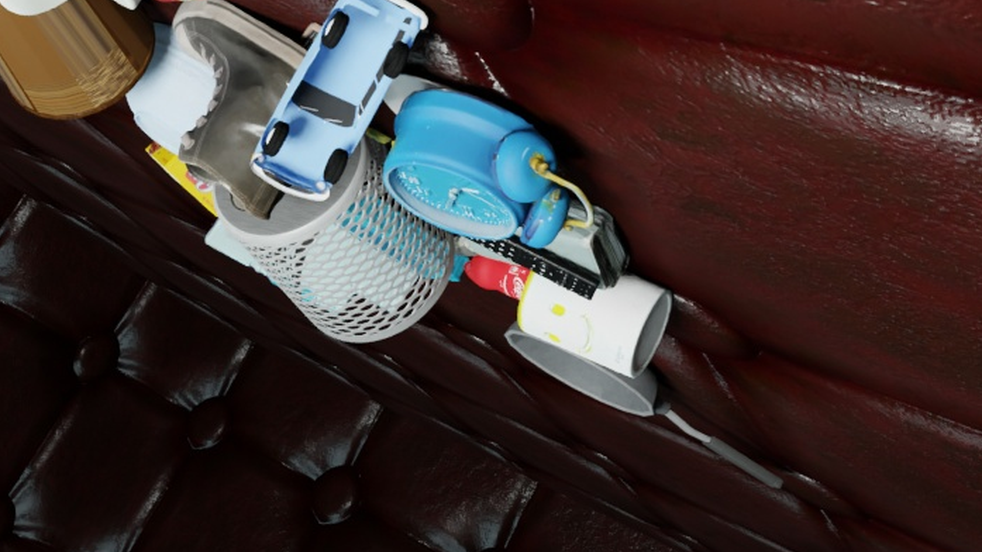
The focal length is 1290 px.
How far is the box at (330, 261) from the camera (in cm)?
134.1
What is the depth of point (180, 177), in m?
1.37
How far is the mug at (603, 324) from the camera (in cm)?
108.7
